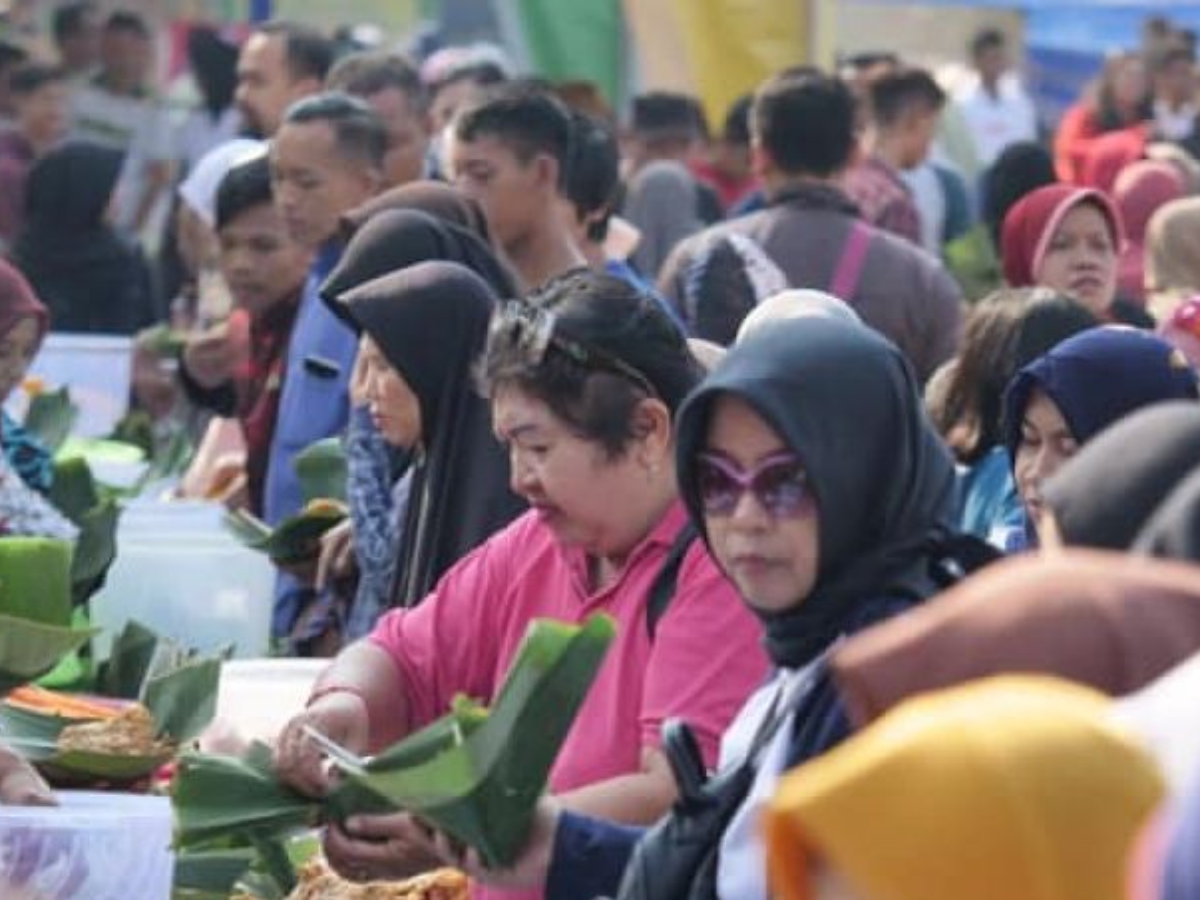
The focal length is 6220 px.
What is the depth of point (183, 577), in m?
11.727
